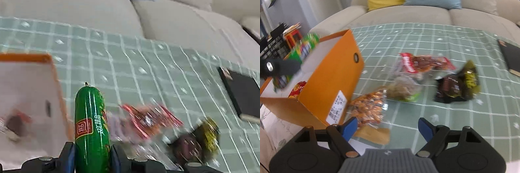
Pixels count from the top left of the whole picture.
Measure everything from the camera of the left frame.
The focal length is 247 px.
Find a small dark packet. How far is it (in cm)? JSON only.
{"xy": [16, 123], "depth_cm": 32.0}
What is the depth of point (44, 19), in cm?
63.1
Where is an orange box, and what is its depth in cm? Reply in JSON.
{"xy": [55, 83], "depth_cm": 27.9}
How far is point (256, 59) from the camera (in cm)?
79.9
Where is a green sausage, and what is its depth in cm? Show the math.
Location: (91, 138)
Opposite edges: (75, 146), (111, 145)
Size in pixels = sqrt((111 - 75)**2 + (146 - 145)**2) = 36 px
Real size ~ 2.0 cm
Depth = focal length * real size / size in pixels = 247 * 2.0 / 36 = 13.7 cm
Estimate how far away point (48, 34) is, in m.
0.58
